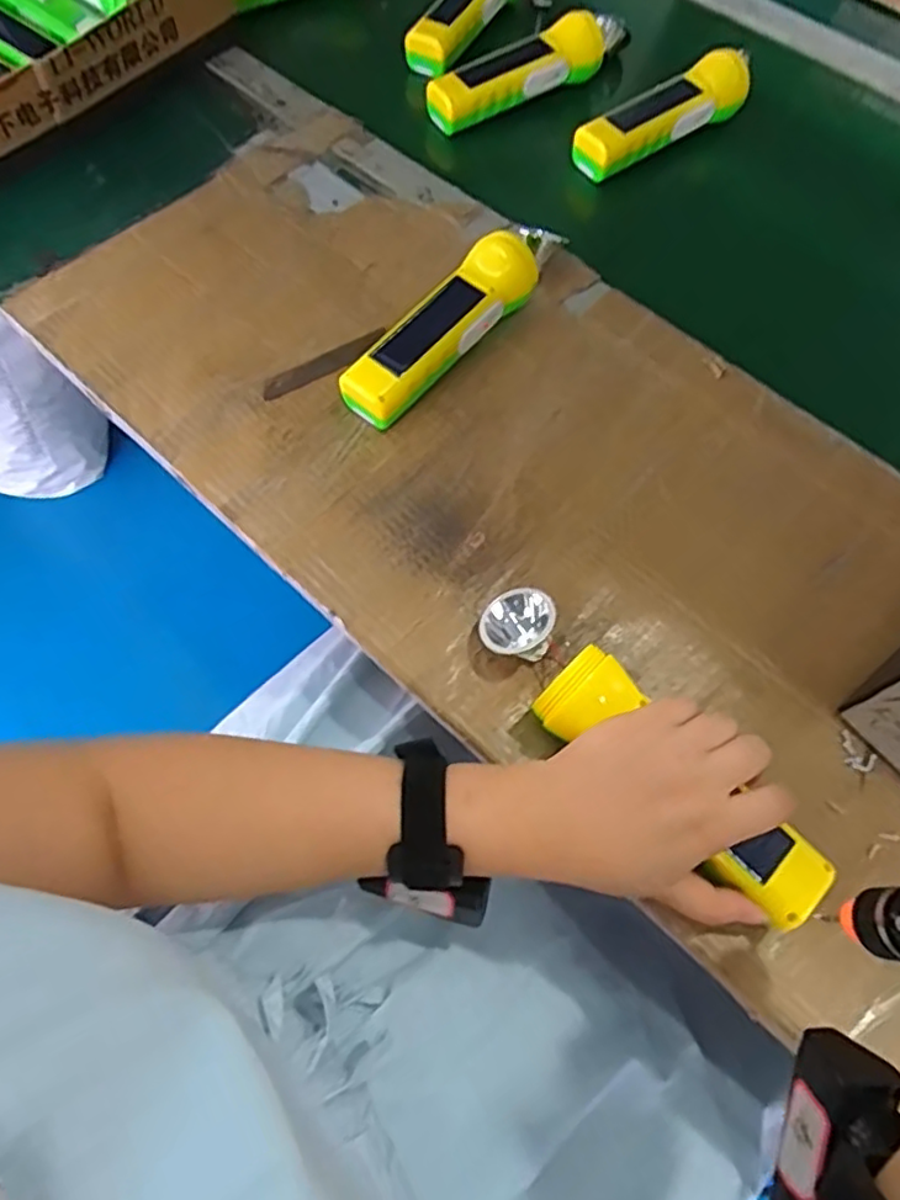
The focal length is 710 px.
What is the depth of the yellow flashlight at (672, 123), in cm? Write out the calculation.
Opposite edges: (574, 166), (750, 65)
True size ≈ 17.8 cm
Size in pixels = √((750 - 574)² + (166 - 65)²) = 203 px
Distance from the camera = focal length · true size / size in pixels = 710 · 17.8 / 203 = 62.3 cm
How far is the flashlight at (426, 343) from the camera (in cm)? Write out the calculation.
Opposite edges: (354, 413), (528, 241)
True size ≈ 17.1 cm
Size in pixels = √((528 - 354)² + (413 - 241)²) = 245 px
Distance from the camera = focal length · true size / size in pixels = 710 · 17.1 / 245 = 49.6 cm
